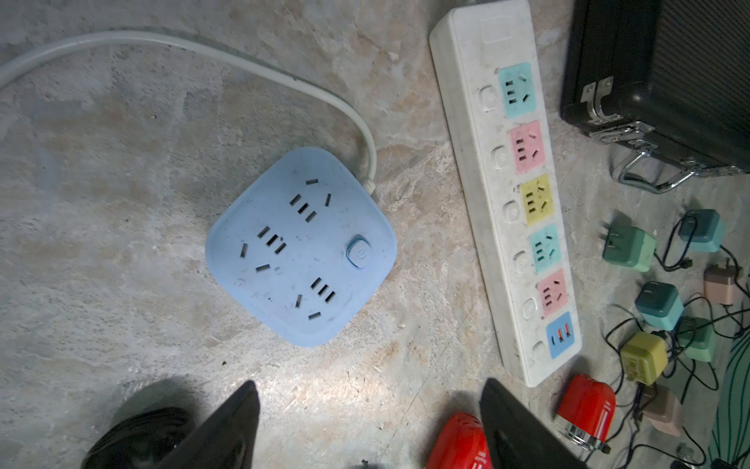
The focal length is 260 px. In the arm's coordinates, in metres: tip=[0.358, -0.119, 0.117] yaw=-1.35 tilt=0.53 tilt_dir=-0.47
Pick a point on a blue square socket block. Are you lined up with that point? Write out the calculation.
Blue square socket block: at (300, 247)
Going straight down, the gripper lands at: (327, 317)
Offset right in the picture ≈ -0.016 m
Offset up in the picture ≈ 0.042 m
Picture right, in the arm's axes = (cos(yaw), sin(yaw)) = (cos(-1.35), sin(-1.35)) = (0.219, -0.976)
Picture up, in the arm's axes = (-sin(yaw), cos(yaw)) = (0.976, 0.219)
Move = offset right × picture right + offset up × picture up = -0.016 × (0.219, -0.976) + 0.042 × (0.976, 0.219) = (0.037, 0.025) m
New position = tip + move = (0.358, -0.119) + (0.037, 0.025) = (0.395, -0.094) m
Length of the move = √(0.037² + 0.025²) = 0.045 m
Lined up (within 0.02 m)? 0.045 ≥ 0.02, so no
